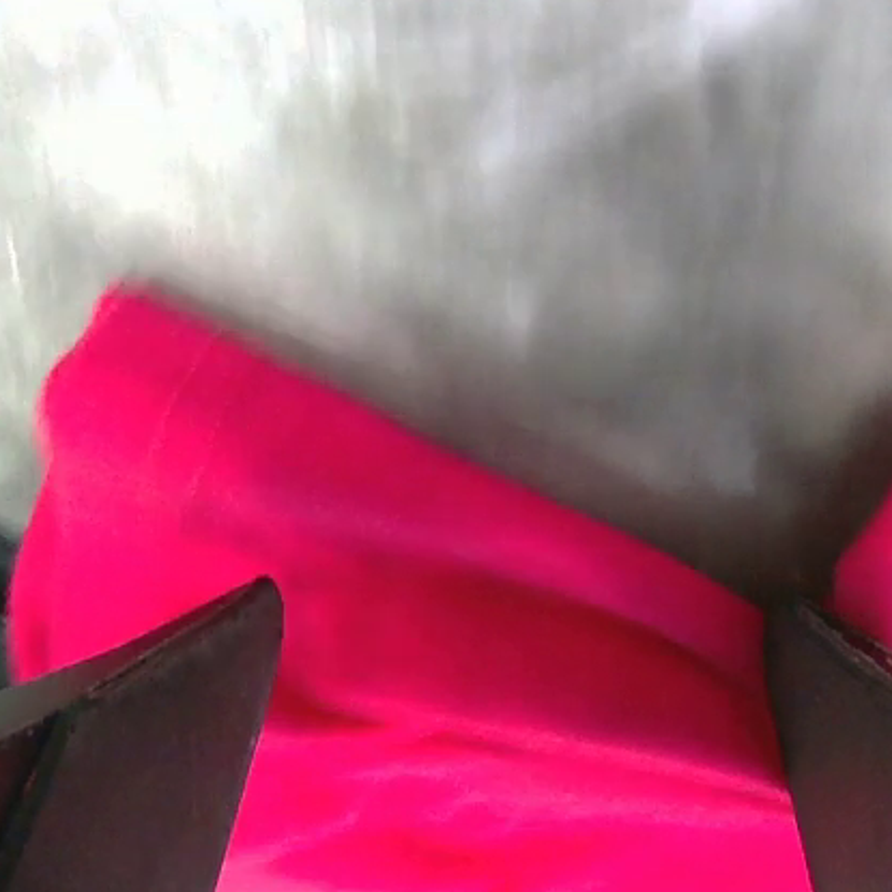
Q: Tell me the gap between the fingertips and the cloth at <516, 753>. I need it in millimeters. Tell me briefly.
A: The distance from the fingertips to the cloth at <516, 753> is 26 millimeters.
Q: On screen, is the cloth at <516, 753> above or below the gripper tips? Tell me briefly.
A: In the shot, the cloth at <516, 753> is below the gripper tips.
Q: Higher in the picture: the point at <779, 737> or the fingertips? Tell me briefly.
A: The fingertips are higher in the picture.
